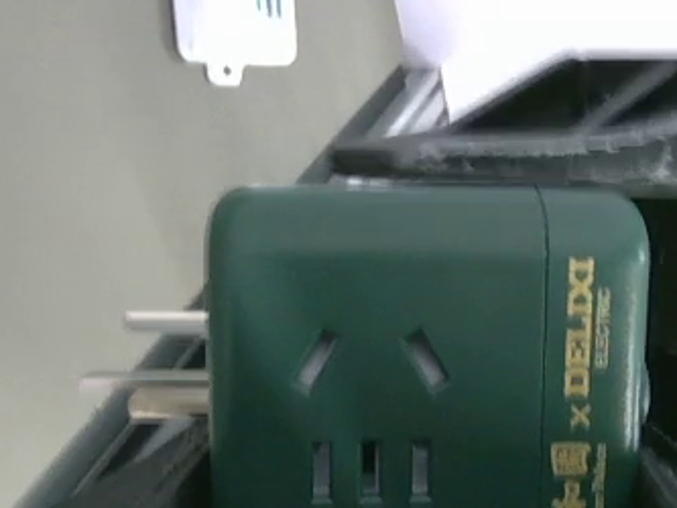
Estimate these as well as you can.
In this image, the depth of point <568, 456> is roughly 9.8 cm.
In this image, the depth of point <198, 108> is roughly 46.5 cm.
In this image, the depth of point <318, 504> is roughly 9.9 cm.
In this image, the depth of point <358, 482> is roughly 9.9 cm.
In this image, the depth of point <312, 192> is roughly 10.5 cm.
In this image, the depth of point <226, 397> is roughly 10.0 cm.
